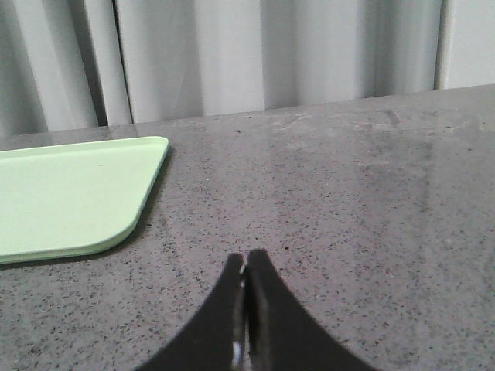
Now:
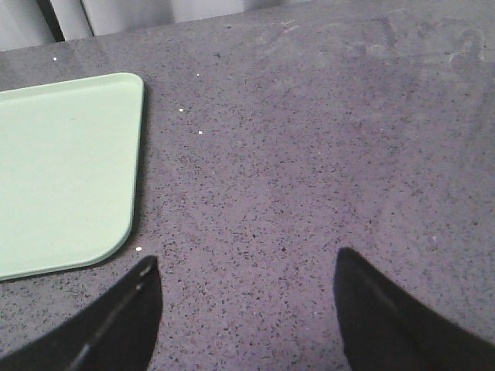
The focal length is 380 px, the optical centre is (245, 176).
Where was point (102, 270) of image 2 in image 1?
[96, 261]
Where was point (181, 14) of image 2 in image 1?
[210, 111]
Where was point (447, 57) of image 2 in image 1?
[448, 129]
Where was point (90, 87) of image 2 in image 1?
[121, 148]
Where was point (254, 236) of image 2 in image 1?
[256, 238]
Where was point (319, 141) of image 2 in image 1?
[327, 178]
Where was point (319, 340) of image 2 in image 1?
[321, 318]
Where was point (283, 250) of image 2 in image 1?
[286, 248]
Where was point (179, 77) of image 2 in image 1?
[201, 143]
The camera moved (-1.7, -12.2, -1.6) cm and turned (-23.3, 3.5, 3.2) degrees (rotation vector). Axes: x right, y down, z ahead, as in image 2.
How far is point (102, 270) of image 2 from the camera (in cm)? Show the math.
Same point in image 1: (96, 261)
Lens distortion: small
With the camera's turn undone = (96, 261) rotated by (23.3, -3.5, -3.2) degrees = (71, 114)
Parallax in y = 114 − 270 = -156 px
Pixels from centre = 114 − 176 = -62 px
Depth = (focal length × move down − pixels from centre × move ahead) / parallax = (380 × (-12.2) − (-62) × (-1.6)) / (-156) = (-4636 − 99.2) / (-156) = -4735.2 / (-156) = 30.4 cm
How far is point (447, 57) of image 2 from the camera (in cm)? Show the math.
Same point in image 1: (448, 129)
Lens distortion: small
With the camera's turn undone = (448, 129) rotated by (23.3, -3.5, -3.2) degrees = (439, -55)
Parallax in y = -55 − 57 = -112 px
Pixels from centre = -55 − 176 = -231 px
Depth = (focal length × move down − pixels from centre × move ahead) / parallax = (380 × (-12.2) − (-231) × (-1.6)) / (-112) = (-4636 − 369.6) / (-112) = -5005.6 / (-112) = 44.7 cm
